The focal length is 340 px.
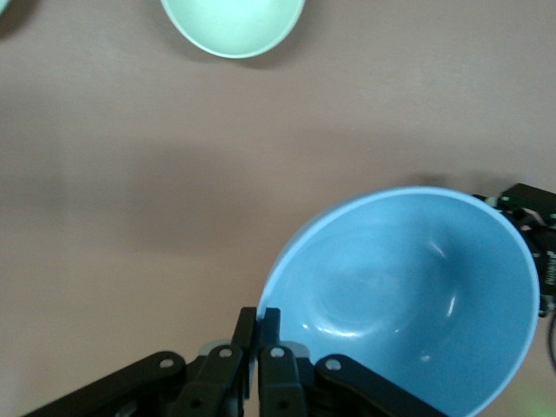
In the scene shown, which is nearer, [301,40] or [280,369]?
[280,369]

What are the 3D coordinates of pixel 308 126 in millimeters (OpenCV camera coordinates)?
(34, -103, 405)

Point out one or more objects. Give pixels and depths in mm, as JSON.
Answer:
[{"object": "tilted blue bowl", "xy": [407, 296], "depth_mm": 193}]

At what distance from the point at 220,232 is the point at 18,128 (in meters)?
0.260

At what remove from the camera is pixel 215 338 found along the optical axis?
0.498 meters

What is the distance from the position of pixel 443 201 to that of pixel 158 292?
1.355ft

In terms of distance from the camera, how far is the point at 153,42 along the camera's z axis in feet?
1.192

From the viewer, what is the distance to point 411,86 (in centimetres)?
39.8

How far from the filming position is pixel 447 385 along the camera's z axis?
17.5 cm

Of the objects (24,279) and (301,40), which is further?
(24,279)

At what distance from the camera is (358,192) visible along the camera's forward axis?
438 millimetres

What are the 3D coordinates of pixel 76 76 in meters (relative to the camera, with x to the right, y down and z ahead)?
(-0.227, -0.150, 0.369)

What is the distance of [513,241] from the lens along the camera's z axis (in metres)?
0.146

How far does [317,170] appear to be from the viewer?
0.424 meters

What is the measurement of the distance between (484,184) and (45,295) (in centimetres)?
61.2

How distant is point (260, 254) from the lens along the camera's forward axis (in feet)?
1.501

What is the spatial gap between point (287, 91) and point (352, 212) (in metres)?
0.264

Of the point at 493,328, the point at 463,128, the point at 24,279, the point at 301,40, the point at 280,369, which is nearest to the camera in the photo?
the point at 280,369
